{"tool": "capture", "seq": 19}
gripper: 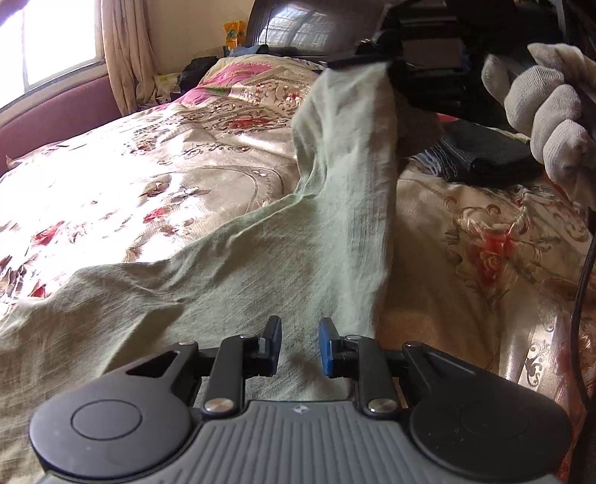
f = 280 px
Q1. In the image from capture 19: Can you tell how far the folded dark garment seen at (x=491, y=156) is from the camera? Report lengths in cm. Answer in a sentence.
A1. Relative to the camera, the folded dark garment seen at (x=491, y=156) sits at a depth of 33.3 centimetres.

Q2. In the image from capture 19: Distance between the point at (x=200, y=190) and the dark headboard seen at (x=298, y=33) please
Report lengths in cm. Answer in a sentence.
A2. The actual distance between the point at (x=200, y=190) and the dark headboard seen at (x=298, y=33) is close to 112.2 centimetres.

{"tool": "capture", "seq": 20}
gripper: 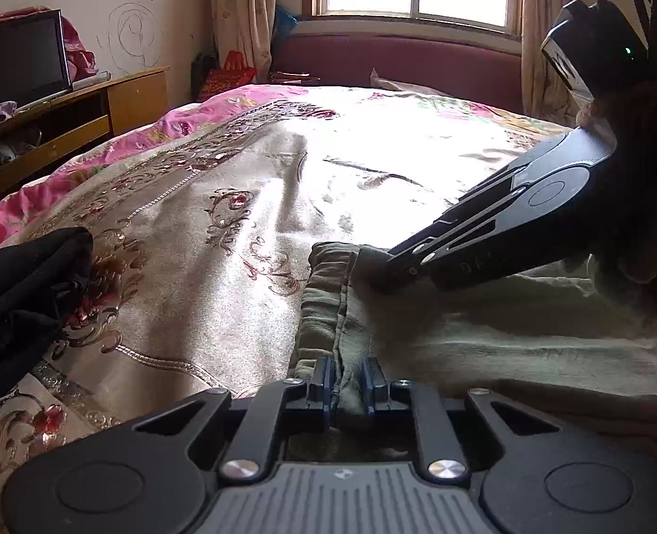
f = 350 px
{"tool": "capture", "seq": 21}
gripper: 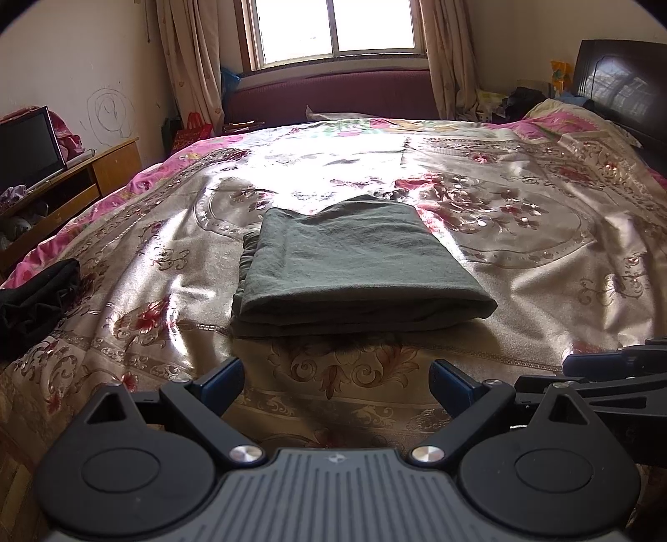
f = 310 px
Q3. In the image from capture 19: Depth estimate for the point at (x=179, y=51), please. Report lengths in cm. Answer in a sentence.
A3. The estimated depth of the point at (x=179, y=51) from the camera is 157.3 centimetres.

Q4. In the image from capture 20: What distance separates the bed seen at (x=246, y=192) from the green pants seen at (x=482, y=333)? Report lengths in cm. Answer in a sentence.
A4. The vector from the bed seen at (x=246, y=192) to the green pants seen at (x=482, y=333) has a length of 29.0 centimetres.

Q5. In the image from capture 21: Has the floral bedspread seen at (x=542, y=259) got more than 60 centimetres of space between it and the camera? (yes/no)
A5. No

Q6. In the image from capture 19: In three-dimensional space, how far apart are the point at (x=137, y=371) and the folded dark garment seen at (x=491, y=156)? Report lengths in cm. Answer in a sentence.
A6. The distance of the point at (x=137, y=371) from the folded dark garment seen at (x=491, y=156) is about 47.4 centimetres.

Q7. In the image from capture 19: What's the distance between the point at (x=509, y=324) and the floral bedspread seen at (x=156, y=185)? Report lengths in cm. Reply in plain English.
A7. Straight-line distance, the point at (x=509, y=324) to the floral bedspread seen at (x=156, y=185): 43.3 centimetres.

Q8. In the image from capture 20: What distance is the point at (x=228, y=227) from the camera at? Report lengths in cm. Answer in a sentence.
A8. Measured from the camera, the point at (x=228, y=227) is 32.4 centimetres away.

